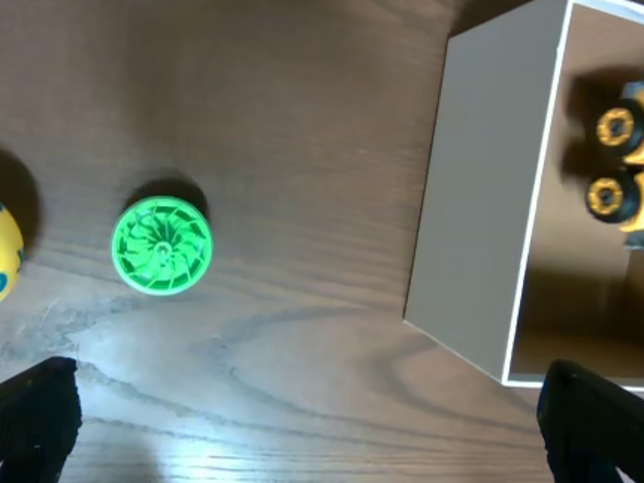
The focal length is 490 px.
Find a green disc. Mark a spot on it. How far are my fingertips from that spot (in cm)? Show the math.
Where the fingertips would meet: at (297, 386), depth ≈ 9.5 cm
Green disc: at (163, 248), depth ≈ 25.0 cm
Forward = object depth - fingertip depth = 25.0 - 9.5 = 15.5 cm
Right of the fingertips ≈ -7.1 cm
Down from the fingertips ≈ -1.6 cm
Straight-line distance = √(forward² + right² + down²) = √(15.5² + (-7.1)² + (-1.6)²) = 17.1 cm
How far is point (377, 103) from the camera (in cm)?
30.5
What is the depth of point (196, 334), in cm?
28.5
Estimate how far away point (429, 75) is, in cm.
31.3
